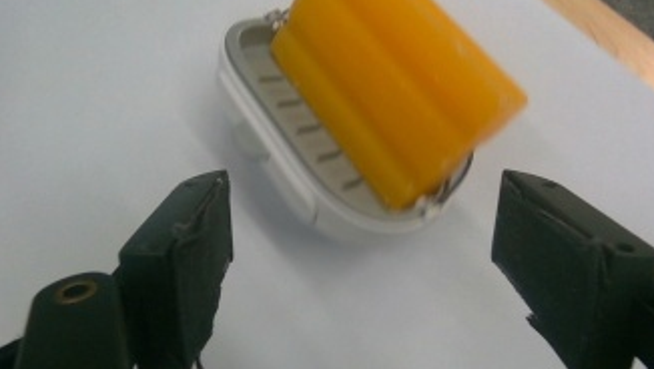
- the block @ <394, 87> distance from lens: 185 mm.
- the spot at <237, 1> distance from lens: 280 mm.
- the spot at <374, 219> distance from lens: 189 mm.
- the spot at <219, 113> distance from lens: 248 mm.
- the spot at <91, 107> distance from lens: 245 mm.
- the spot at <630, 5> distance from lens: 1165 mm.
